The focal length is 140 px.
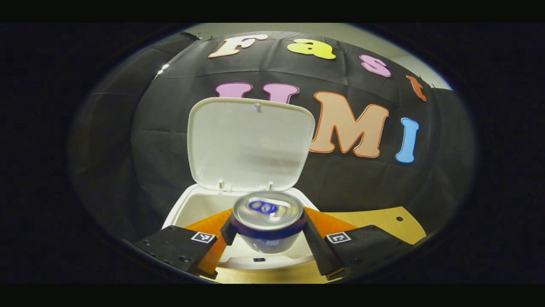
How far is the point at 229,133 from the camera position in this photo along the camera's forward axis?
18.8 cm

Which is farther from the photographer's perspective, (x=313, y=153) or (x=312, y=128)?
(x=313, y=153)

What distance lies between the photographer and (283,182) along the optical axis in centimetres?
24.7

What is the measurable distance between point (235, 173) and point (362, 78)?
0.609 metres

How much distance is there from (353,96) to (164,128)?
0.806 meters

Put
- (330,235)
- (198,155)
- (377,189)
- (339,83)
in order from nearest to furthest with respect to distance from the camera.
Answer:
(330,235), (198,155), (339,83), (377,189)

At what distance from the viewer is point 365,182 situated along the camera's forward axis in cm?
49.1

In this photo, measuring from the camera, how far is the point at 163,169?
1.615ft

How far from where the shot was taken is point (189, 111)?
0.451 m

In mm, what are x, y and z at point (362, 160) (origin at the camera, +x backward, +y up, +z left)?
(-464, -26, -373)

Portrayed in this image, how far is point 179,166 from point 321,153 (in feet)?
1.990

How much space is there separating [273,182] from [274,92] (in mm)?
357

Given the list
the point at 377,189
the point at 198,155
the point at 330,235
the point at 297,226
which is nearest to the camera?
the point at 330,235

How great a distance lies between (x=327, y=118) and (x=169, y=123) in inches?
25.75

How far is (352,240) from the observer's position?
0.056 meters

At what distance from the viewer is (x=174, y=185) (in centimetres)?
51.6

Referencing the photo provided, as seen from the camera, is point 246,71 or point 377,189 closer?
point 246,71

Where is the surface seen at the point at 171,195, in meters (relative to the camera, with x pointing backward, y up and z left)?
(-0.525, -0.243, 0.528)

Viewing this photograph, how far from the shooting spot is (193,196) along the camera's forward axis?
18.3 centimetres

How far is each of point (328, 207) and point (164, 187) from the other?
2.711 ft

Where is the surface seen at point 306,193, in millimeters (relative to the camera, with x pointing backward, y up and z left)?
(-534, -184, -143)

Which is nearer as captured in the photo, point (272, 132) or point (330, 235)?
point (330, 235)

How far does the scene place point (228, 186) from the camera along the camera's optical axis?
0.735 feet
